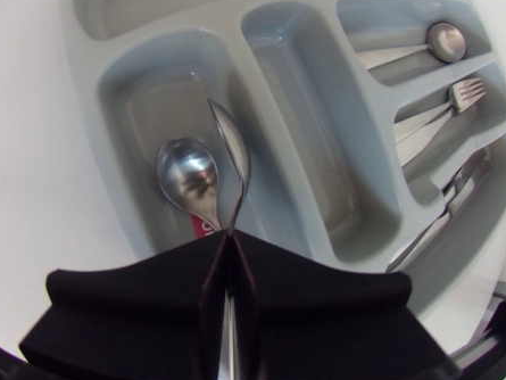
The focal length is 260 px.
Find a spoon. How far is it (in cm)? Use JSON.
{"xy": [187, 164], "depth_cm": 10.8}
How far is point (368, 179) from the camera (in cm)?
11.7
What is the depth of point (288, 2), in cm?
10.2
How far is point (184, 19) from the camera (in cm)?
9.6
